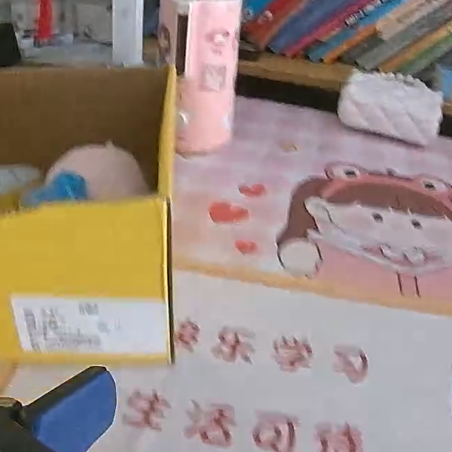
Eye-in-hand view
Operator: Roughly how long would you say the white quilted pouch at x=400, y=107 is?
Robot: Probably 12.4 cm.
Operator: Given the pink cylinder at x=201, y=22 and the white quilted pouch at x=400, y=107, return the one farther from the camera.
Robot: The white quilted pouch, it's more distant.
